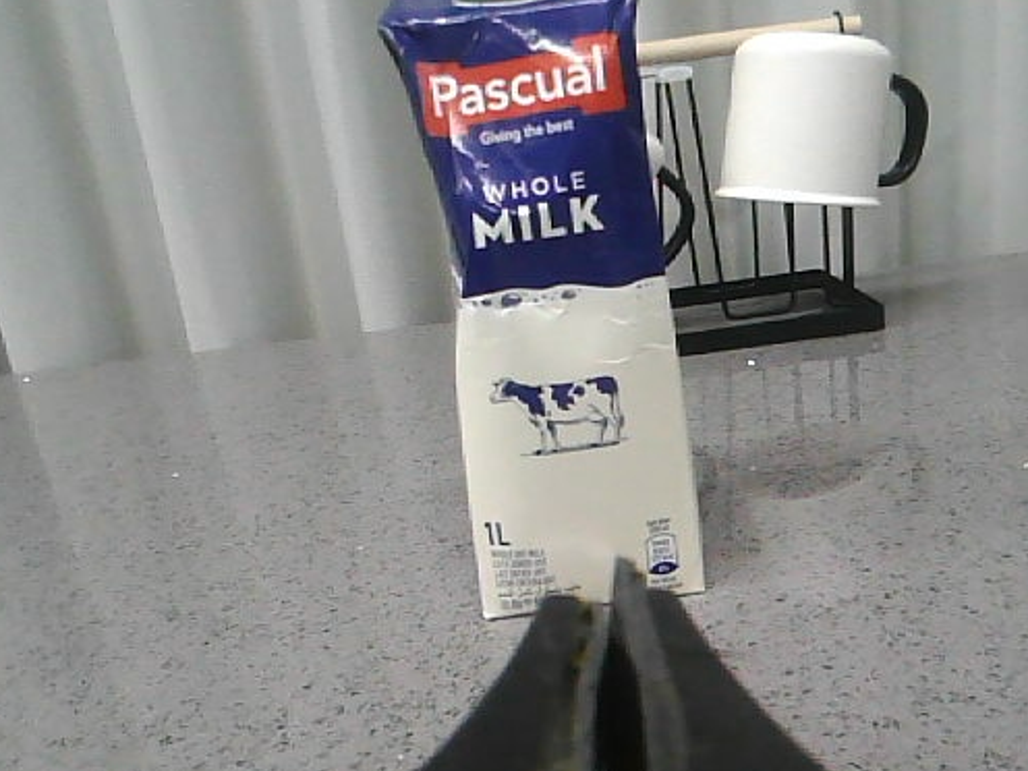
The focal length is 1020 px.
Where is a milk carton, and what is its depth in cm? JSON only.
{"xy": [517, 61], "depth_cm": 27.6}
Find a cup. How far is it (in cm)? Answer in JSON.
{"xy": [803, 139], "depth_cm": 54.8}
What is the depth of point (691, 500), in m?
0.327
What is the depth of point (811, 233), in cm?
75.8
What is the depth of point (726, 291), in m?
0.726
